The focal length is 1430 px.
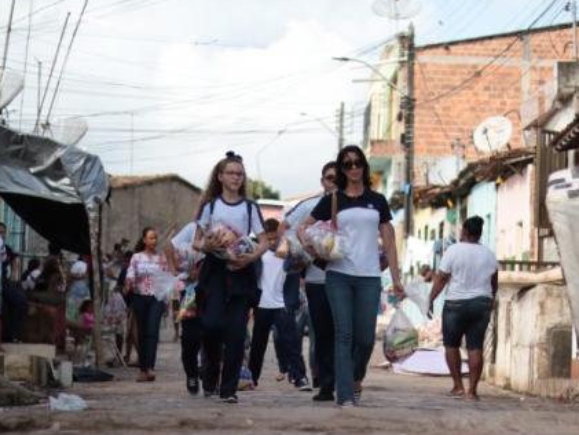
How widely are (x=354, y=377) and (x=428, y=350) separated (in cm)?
1030

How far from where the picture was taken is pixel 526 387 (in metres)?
16.2

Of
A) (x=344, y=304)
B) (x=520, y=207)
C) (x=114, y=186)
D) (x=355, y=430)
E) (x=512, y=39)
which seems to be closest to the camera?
(x=355, y=430)

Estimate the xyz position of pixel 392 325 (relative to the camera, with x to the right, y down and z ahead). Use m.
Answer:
(1.09, 1.14, 15.11)

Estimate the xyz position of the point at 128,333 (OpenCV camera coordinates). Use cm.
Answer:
(-239, 172, 2116)

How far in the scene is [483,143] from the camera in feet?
107

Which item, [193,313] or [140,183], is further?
[140,183]

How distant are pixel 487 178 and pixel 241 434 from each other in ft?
85.3

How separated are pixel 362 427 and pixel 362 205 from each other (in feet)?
7.80

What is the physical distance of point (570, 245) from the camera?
11.6 m

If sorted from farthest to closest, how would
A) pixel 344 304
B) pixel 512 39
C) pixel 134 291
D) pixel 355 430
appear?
1. pixel 512 39
2. pixel 134 291
3. pixel 344 304
4. pixel 355 430

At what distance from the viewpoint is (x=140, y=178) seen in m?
59.1

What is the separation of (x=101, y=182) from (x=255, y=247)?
7.28m

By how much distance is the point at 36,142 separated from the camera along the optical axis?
1662 centimetres

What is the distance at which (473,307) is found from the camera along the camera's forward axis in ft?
42.6

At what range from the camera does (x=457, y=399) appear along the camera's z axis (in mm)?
13315

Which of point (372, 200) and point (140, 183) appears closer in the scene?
point (372, 200)

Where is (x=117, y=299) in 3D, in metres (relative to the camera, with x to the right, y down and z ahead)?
(-2.55, 1.21, 21.13)

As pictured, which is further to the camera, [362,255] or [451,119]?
[451,119]

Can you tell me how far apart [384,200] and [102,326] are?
10.6 m

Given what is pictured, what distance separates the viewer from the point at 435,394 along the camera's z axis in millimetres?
14517

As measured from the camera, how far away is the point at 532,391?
15816 millimetres

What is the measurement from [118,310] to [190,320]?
958cm
